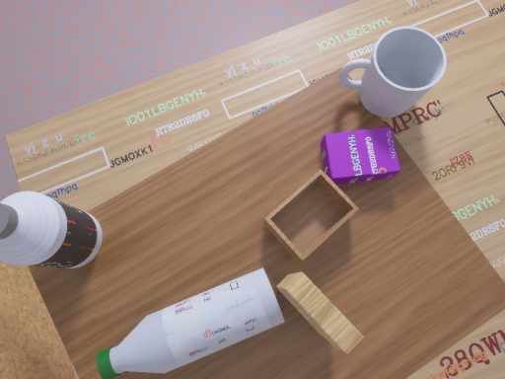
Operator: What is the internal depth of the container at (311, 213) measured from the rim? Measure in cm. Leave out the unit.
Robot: 3.7
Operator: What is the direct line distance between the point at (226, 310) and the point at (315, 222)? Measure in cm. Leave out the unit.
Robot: 14.8
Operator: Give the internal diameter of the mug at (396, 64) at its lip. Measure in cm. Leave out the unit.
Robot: 7.3
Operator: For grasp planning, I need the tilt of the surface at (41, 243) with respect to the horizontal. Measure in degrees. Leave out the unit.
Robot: 53
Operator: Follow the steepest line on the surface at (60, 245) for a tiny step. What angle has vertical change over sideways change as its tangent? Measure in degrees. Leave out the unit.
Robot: 90
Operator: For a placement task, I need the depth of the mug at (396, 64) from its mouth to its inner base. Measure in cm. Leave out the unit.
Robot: 7.2
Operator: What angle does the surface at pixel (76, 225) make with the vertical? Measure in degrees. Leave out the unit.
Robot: 0
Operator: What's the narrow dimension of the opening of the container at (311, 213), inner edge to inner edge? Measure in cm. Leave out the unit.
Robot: 5.2
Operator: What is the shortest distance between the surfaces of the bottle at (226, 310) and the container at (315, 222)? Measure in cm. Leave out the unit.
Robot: 3.6
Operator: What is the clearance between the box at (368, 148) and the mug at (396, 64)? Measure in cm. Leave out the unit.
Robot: 2.3
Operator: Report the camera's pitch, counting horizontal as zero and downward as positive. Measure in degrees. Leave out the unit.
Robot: 76
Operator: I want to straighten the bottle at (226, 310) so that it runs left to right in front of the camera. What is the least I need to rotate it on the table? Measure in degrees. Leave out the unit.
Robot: 22
